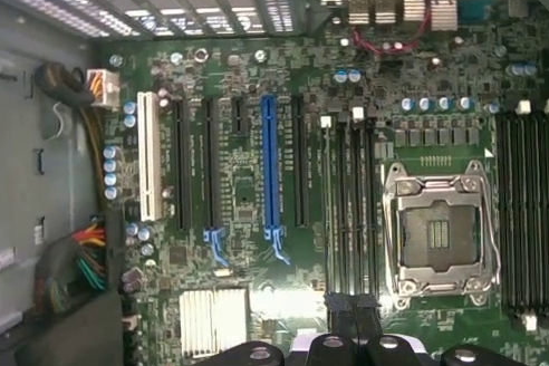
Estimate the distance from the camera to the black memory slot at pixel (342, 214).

30.5 centimetres

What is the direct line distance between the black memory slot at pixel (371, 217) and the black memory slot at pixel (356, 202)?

1.5 centimetres

